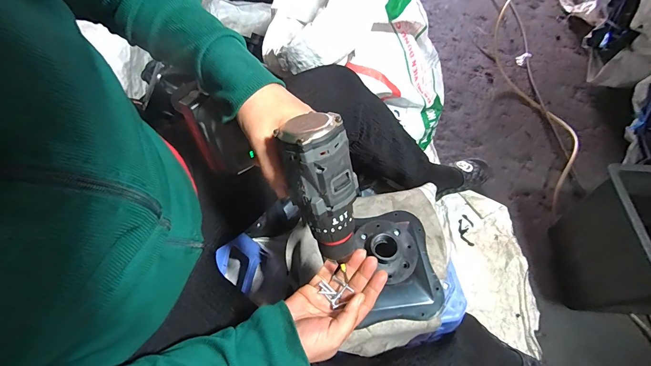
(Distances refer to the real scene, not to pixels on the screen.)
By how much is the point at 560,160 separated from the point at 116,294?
1.09 metres

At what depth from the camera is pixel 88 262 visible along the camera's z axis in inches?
7.49

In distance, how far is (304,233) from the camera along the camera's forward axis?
556 mm

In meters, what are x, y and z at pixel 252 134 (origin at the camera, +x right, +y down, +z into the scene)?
(-0.065, -0.043, 0.275)

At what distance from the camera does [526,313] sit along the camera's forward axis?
694 millimetres

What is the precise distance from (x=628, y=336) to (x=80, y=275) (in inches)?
38.98

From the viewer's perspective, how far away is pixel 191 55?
304mm

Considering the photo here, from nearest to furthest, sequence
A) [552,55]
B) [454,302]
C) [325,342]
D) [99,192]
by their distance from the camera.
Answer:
[99,192]
[325,342]
[454,302]
[552,55]

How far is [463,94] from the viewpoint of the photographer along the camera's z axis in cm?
108.1

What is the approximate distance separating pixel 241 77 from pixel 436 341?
1.639 ft

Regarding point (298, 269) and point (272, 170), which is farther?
point (298, 269)

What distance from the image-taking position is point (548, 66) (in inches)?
44.14

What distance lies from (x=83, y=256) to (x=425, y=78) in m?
0.76

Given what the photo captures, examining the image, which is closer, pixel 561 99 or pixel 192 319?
pixel 192 319

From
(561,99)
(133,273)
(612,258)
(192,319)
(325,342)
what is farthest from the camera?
(561,99)

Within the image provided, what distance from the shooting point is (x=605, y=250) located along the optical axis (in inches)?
25.28

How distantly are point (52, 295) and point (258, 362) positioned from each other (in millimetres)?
189

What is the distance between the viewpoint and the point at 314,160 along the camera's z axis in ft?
0.79

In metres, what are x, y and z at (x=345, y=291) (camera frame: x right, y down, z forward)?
(0.024, 0.130, 0.371)

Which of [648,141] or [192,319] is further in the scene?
[648,141]

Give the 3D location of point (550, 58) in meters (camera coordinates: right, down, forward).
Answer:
(0.829, -0.460, 1.140)

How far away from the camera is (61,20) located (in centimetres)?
19.2

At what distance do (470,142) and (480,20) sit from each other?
2.227ft
